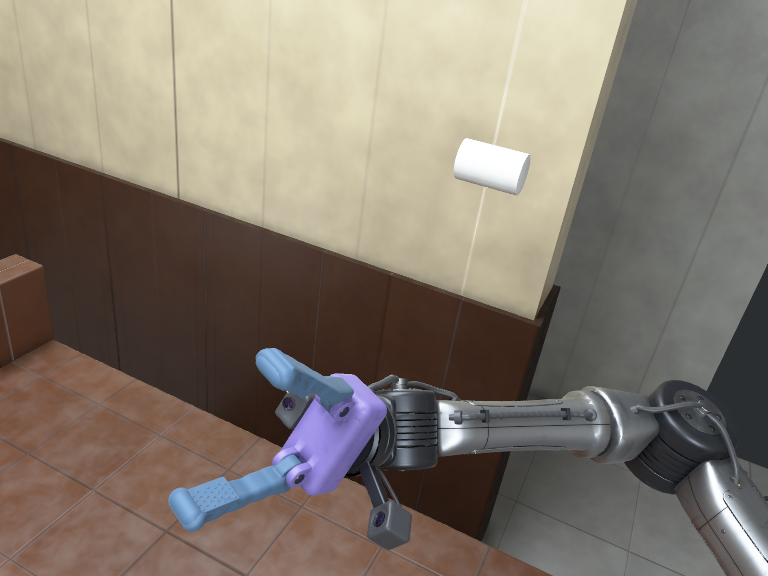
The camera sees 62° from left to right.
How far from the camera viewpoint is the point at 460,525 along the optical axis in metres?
1.895

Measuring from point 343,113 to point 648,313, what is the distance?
1558 millimetres

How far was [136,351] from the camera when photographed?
225.1 cm

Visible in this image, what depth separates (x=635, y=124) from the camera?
87.55 inches

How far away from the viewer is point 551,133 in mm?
1341

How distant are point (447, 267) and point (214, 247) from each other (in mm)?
726

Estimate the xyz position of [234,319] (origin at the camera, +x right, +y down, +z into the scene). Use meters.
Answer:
(-0.463, 0.097, 1.965)

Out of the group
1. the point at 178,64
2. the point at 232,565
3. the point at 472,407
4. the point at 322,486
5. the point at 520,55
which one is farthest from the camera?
the point at 178,64

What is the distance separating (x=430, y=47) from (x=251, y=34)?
47.4 cm

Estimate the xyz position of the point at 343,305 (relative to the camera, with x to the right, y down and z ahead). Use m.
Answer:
(-0.112, 0.048, 1.752)

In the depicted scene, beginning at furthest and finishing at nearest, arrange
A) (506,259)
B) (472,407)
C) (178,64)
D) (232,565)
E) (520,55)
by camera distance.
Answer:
(178,64) → (506,259) → (520,55) → (232,565) → (472,407)

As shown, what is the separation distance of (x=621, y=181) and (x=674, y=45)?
479 mm

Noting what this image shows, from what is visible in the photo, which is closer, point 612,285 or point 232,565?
point 232,565

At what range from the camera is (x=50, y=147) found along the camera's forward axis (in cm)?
204.7

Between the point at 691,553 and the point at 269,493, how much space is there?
7.225ft

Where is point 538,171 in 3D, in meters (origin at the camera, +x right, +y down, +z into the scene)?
(0.337, -0.254, 1.386)

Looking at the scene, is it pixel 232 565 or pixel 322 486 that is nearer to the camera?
pixel 322 486

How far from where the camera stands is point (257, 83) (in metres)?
1.609

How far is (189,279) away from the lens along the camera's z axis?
1981 millimetres

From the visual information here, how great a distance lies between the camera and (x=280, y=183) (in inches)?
67.06

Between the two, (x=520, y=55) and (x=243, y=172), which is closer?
(x=520, y=55)

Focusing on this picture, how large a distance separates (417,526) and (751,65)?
1.830 meters

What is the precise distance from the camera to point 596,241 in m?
2.451
